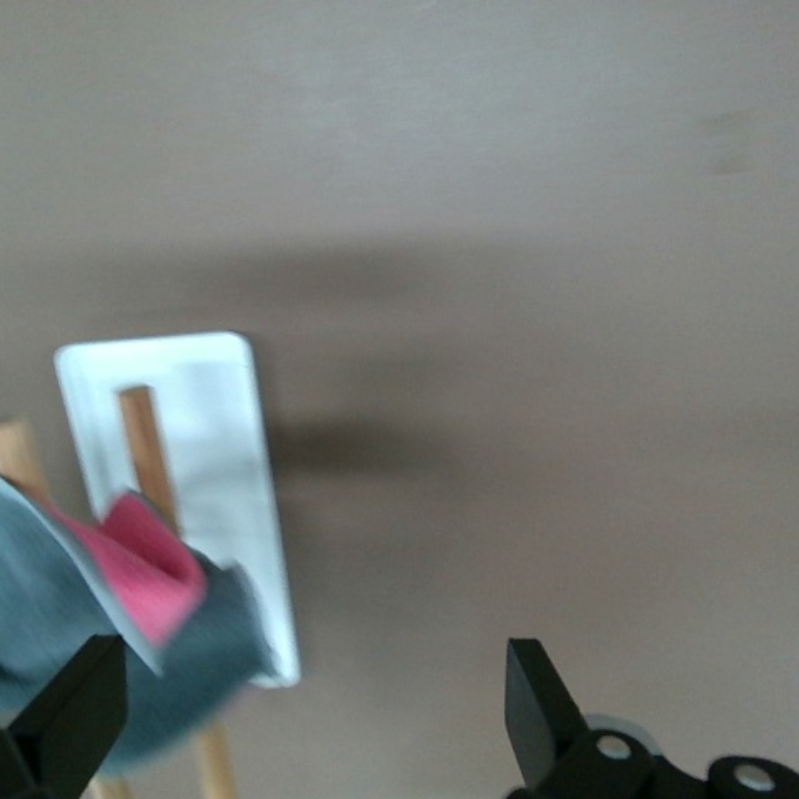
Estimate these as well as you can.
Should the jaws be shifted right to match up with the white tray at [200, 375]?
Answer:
No.
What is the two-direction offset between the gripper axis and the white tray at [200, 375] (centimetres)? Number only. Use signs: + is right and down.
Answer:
[-7.9, -6.2]
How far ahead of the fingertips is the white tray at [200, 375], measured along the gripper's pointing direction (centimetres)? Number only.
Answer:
20.4
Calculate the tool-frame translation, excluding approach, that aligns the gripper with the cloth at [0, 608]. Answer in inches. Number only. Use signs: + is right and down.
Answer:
[-5.2, 1.0]
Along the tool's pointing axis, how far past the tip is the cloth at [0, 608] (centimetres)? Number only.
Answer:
8.8
